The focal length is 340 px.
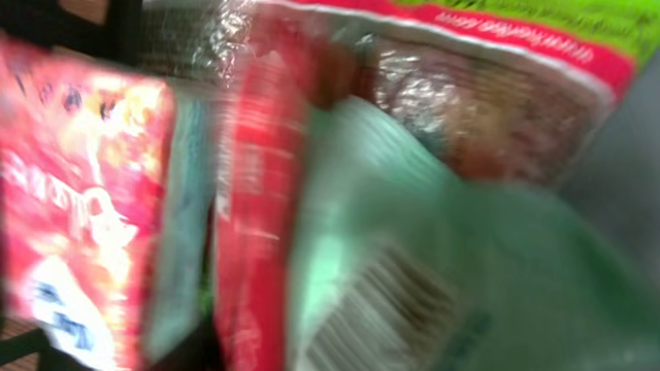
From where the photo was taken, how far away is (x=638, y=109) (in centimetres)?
8.7

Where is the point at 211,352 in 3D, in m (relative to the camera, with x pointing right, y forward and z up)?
(-0.022, 0.062, -0.031)

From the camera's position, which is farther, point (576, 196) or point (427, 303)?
point (576, 196)

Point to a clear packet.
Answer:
(465, 93)

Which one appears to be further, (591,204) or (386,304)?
(591,204)

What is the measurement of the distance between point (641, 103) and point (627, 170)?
18mm

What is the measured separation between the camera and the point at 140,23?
0.335 feet

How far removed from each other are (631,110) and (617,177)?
1.8 centimetres

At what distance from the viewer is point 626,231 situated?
0.09 m

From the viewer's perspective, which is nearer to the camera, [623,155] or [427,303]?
[427,303]

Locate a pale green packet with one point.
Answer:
(414, 257)

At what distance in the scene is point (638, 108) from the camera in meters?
0.09

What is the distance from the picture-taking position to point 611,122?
8.8 cm

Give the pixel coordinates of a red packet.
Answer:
(71, 206)

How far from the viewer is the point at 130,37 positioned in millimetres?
104

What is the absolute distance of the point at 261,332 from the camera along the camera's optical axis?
61 mm

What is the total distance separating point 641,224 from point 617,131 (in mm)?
26

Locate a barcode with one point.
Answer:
(376, 303)

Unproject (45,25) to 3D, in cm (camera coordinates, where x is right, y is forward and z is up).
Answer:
(-8.1, 9.4, 4.6)

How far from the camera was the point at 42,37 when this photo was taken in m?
0.09
